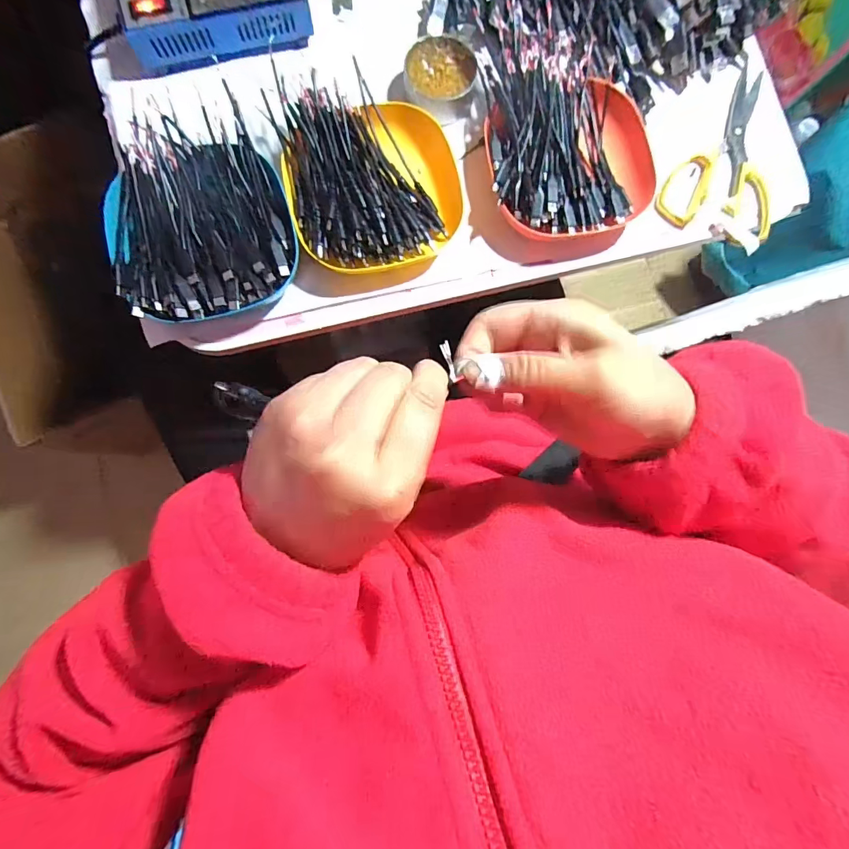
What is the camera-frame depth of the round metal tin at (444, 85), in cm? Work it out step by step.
Edges: (441, 35), (442, 125)
Real span parallel to the image plane ~ 7.9 cm
Apparent span = sqrt((442 - 441)**2 + (125 - 35)**2) = 90 px
Focal length ~ 440 px
Depth = focal length * real span / apparent span = 440 * 7.9 / 90 = 38.6 cm
